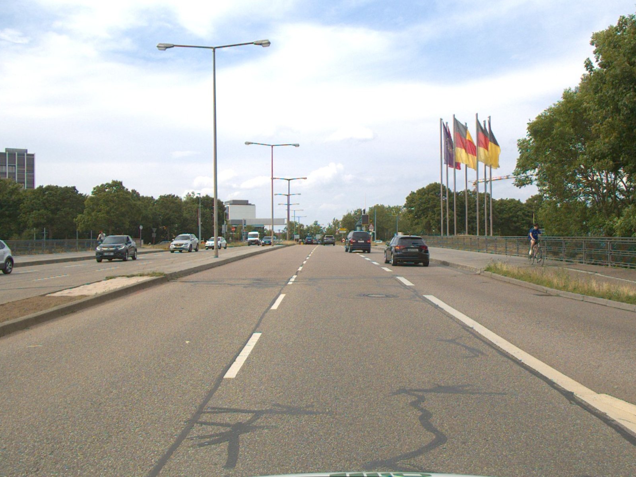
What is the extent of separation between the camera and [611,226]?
24609mm

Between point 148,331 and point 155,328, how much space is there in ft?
0.49

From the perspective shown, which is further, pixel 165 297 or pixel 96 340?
pixel 165 297

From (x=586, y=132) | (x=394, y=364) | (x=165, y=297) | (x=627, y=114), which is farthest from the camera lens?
(x=586, y=132)

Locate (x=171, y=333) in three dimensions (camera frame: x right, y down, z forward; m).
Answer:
(-2.19, 1.36, 9.72)

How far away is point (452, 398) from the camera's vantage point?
604 centimetres

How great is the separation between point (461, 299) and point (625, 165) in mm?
8321

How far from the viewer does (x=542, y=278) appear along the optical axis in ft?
61.6

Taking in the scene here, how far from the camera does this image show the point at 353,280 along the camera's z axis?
19.8m

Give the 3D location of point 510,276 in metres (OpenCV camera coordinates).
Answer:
(6.33, 1.18, 20.84)

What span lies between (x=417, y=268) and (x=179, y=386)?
68.3ft

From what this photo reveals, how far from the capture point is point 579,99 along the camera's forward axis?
2445 centimetres

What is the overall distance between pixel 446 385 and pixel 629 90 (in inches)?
570

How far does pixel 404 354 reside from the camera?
8152 mm

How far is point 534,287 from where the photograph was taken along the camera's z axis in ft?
61.0

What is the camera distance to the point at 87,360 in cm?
776

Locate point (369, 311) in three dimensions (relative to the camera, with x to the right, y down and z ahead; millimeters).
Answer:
(993, 1342, 12272)

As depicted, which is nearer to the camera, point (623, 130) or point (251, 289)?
point (251, 289)

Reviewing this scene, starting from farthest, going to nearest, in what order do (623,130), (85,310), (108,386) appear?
1. (623,130)
2. (85,310)
3. (108,386)

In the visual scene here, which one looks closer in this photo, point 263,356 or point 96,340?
point 263,356

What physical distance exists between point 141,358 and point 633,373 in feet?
18.8

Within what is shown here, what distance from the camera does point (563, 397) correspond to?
236 inches

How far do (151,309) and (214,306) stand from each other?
125 centimetres
